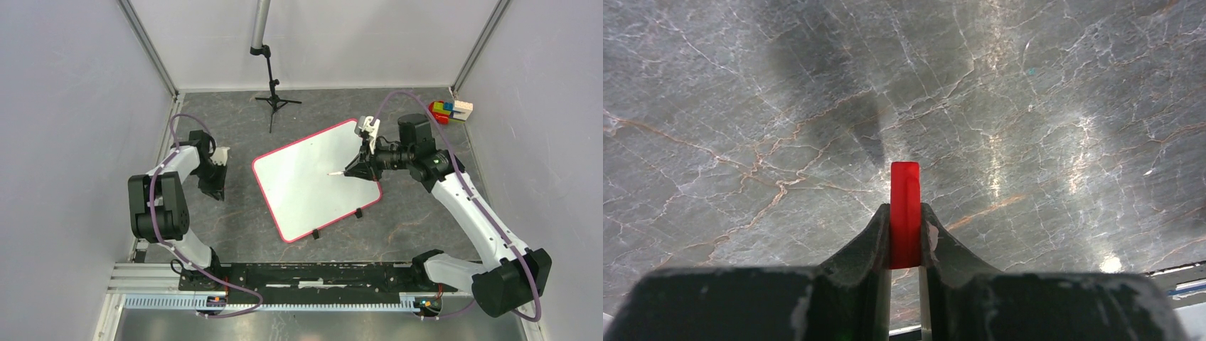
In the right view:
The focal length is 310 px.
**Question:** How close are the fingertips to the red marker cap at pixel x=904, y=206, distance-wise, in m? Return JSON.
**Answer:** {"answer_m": 0.037}

